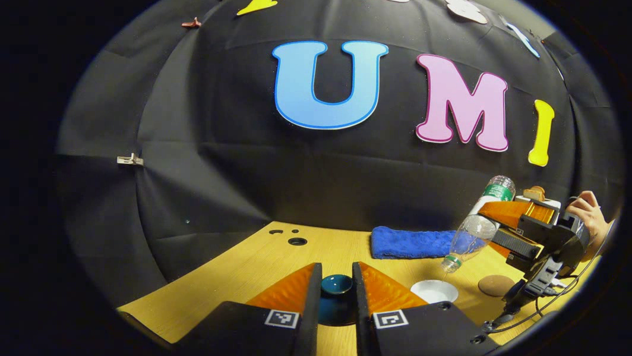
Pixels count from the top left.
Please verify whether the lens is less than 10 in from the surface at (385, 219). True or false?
False.
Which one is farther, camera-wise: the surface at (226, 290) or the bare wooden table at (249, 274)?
The bare wooden table at (249, 274).
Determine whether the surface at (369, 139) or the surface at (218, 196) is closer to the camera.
The surface at (369, 139).
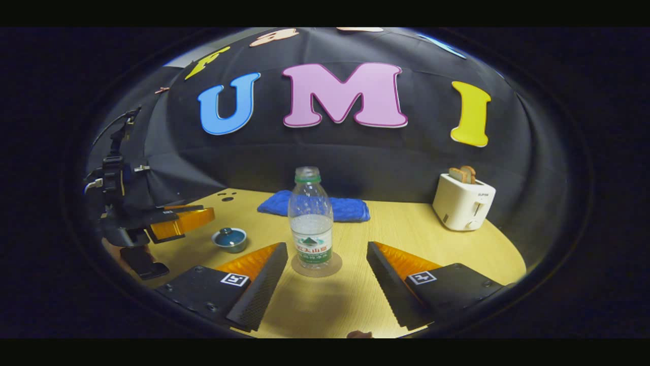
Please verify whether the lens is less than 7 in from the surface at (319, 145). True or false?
False.
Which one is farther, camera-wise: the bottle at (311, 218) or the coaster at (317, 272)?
The coaster.
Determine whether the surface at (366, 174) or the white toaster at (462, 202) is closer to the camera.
The white toaster at (462, 202).
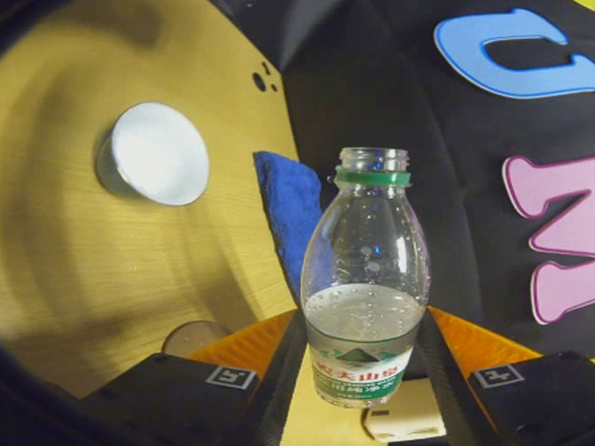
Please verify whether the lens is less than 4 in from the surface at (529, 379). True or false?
True.
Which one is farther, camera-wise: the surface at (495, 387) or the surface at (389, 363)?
The surface at (389, 363).
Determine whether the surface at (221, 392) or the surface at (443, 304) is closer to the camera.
The surface at (221, 392).
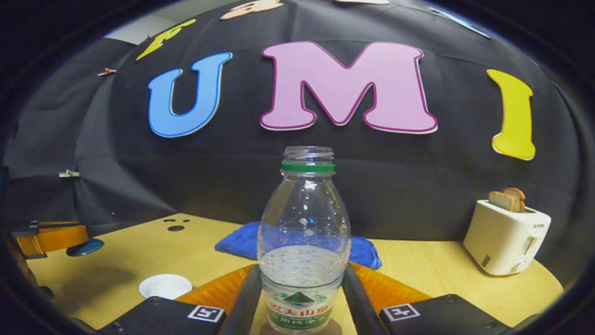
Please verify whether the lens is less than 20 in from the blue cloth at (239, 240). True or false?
True.
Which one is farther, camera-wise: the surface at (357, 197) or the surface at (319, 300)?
The surface at (357, 197).
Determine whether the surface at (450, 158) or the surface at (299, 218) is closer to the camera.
The surface at (299, 218).
